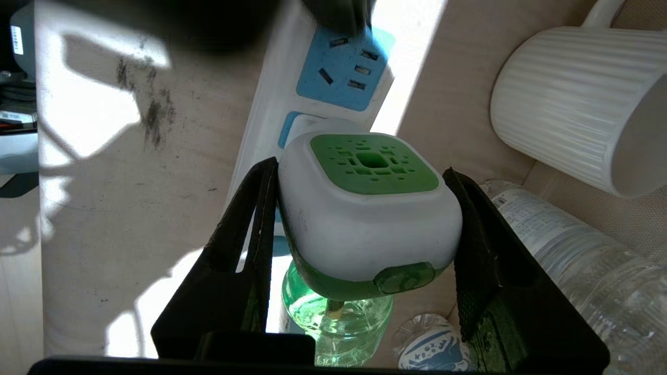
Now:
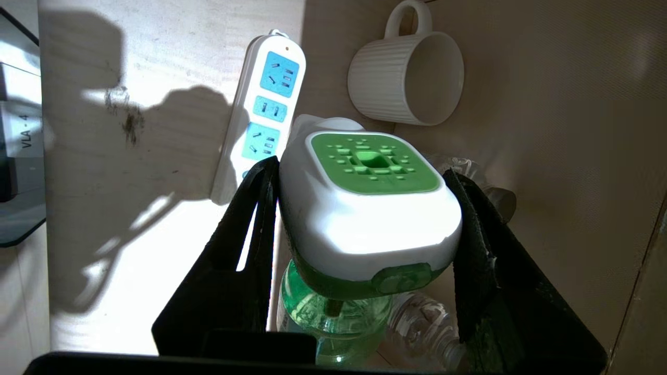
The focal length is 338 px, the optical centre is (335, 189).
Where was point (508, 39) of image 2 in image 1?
out of view
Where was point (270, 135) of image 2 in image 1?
hidden
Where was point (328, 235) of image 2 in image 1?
moved
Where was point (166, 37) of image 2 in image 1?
out of view
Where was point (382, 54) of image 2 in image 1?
[580, 59]
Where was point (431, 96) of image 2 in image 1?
[638, 143]
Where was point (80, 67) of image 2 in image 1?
[81, 18]
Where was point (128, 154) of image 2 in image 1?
[148, 160]
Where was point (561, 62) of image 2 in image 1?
out of view
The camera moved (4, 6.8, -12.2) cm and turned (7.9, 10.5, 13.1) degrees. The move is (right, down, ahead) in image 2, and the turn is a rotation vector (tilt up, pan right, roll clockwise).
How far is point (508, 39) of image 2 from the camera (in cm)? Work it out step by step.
Match in image 1: out of view, so can't triangulate
Depth by eye ~ 33.6 cm
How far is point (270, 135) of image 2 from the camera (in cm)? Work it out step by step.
Match in image 1: hidden, so can't triangulate
Depth by eye ~ 33.0 cm
